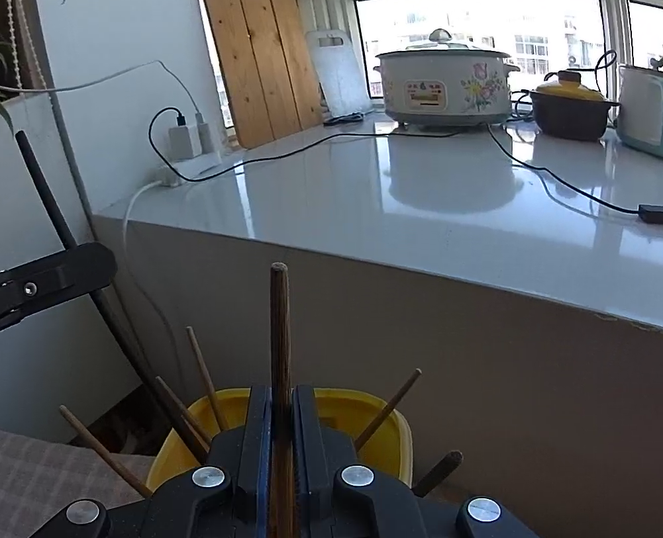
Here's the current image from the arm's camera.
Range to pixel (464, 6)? Roughly 30.9 in.
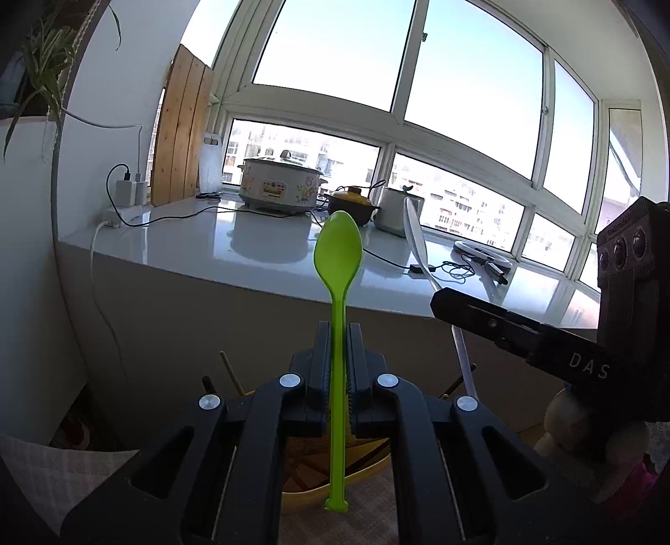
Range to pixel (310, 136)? Roughly 37.0 in.
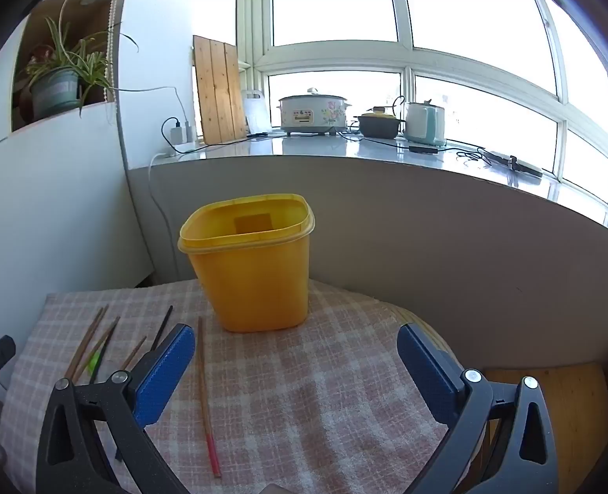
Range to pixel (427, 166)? Roughly 11.9 in.
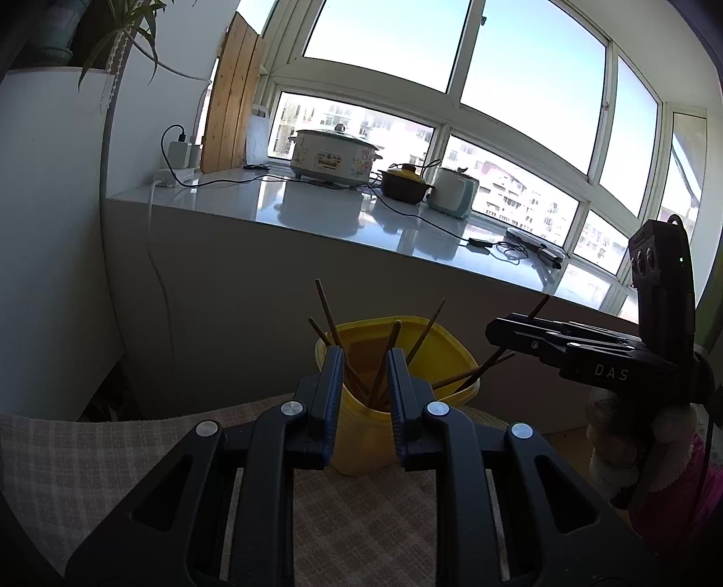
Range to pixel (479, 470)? Roughly 2.0 in.
